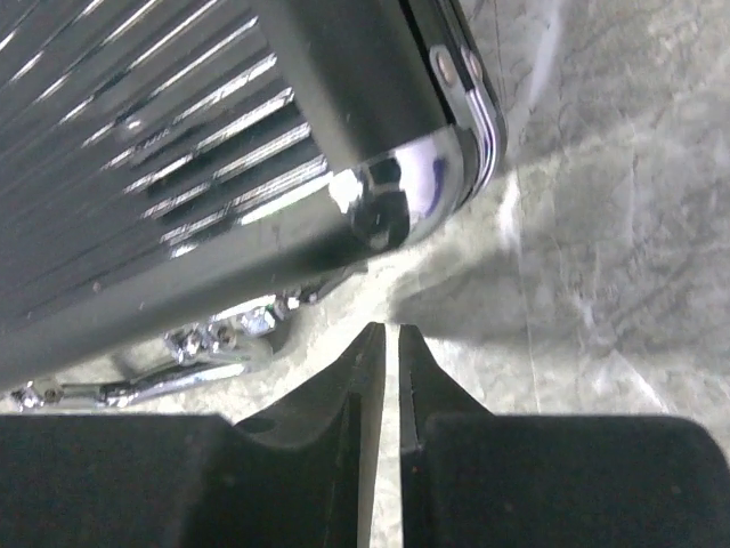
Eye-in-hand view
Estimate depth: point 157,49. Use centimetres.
7.5 centimeters
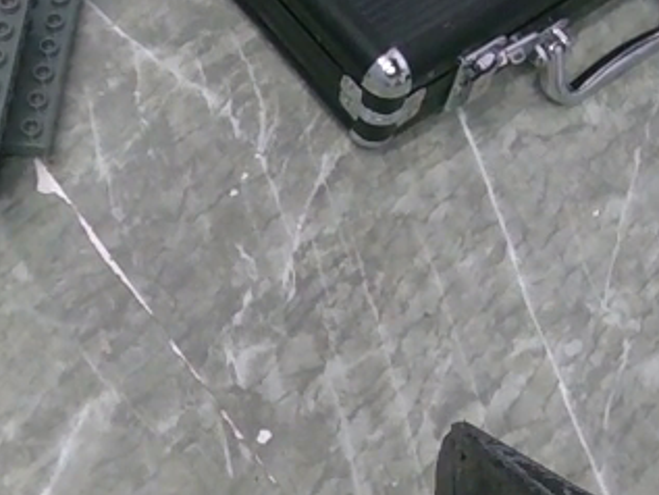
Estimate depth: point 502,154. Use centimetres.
47.5 centimeters
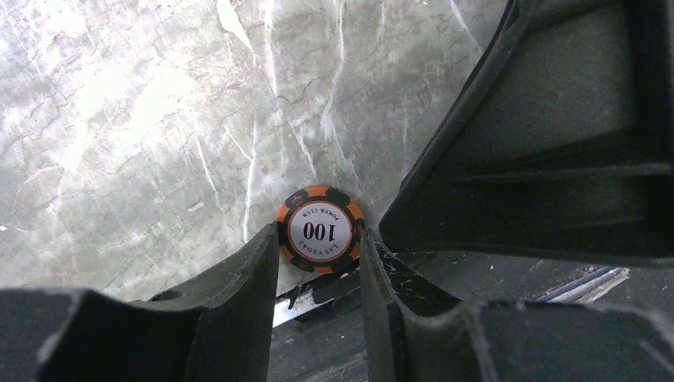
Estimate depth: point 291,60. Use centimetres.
13.7 centimeters
